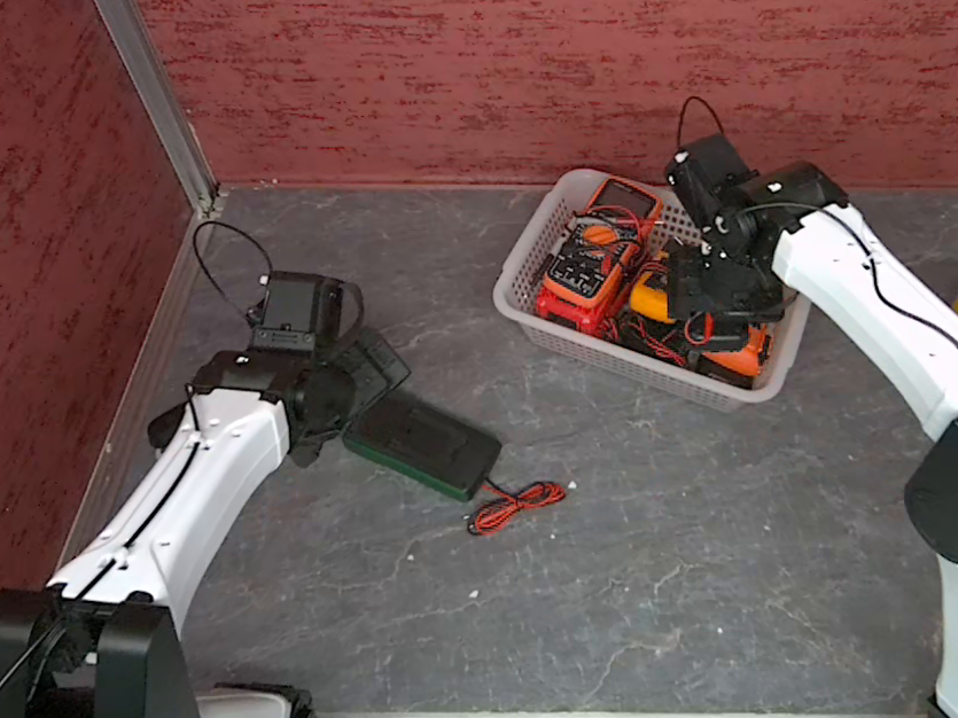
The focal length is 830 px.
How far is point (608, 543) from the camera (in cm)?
89.8
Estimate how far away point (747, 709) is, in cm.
79.4
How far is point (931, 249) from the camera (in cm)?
117.2
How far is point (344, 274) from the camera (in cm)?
114.1
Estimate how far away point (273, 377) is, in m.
0.602
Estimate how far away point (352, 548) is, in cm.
89.4
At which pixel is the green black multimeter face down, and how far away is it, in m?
(452, 455), 0.928 m
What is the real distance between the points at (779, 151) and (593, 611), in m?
0.701
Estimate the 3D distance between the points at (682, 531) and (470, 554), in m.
0.230
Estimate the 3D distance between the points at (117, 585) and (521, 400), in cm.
59.8
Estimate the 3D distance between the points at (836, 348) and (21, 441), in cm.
93.8
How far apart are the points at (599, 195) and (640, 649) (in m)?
0.509
